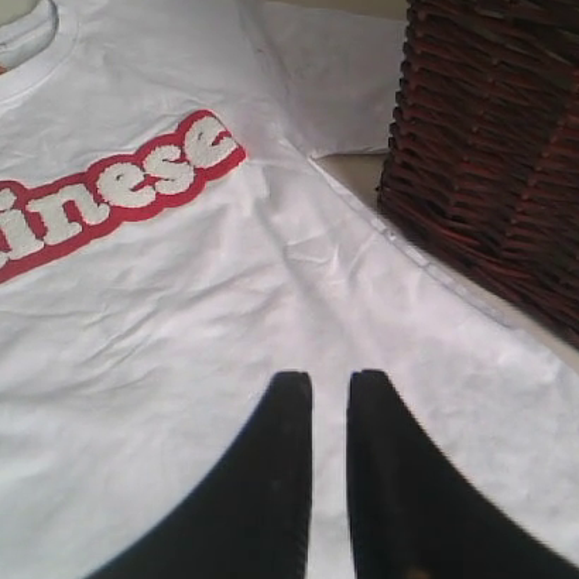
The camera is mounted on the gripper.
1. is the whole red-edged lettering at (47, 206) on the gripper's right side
Nope.
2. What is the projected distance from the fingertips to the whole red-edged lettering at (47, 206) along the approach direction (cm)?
38.1 centimeters.
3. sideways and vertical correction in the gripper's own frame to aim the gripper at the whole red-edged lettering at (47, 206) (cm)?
Left: 19.8 centimeters, down: 8.8 centimeters.
